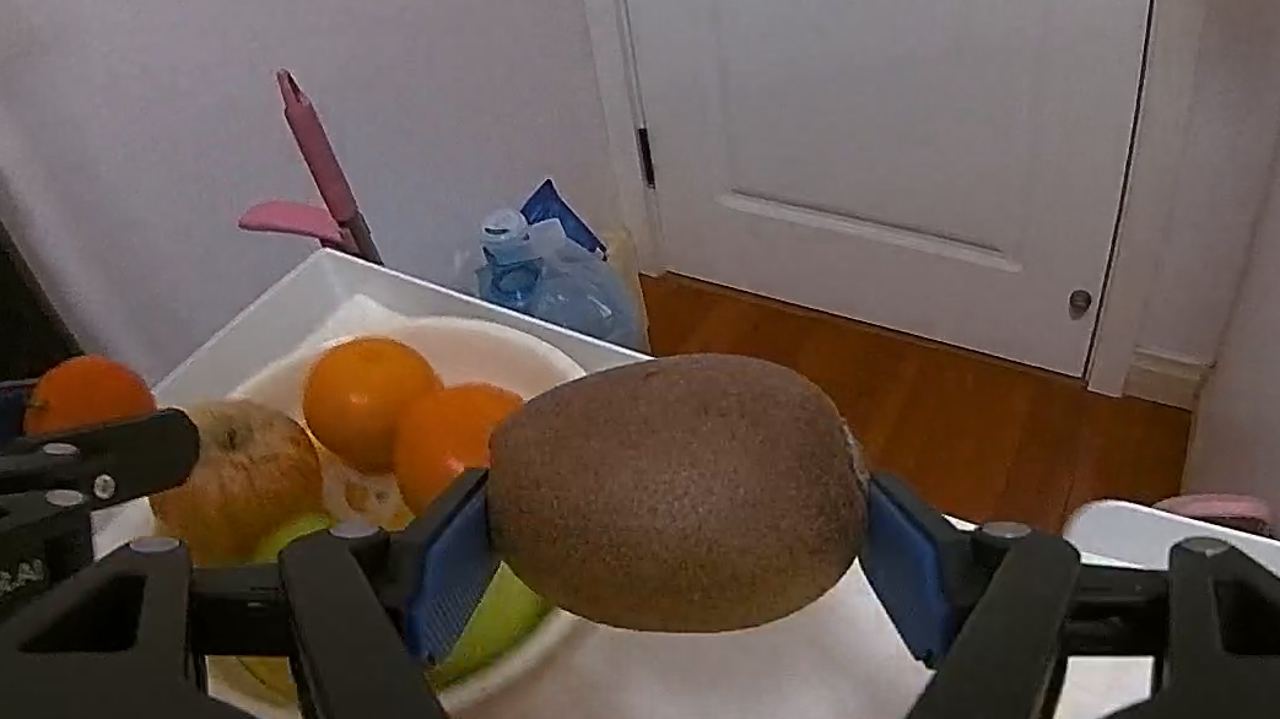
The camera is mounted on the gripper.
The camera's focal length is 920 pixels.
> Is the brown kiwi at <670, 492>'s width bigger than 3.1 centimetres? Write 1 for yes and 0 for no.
1
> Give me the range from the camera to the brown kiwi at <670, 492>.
12 centimetres
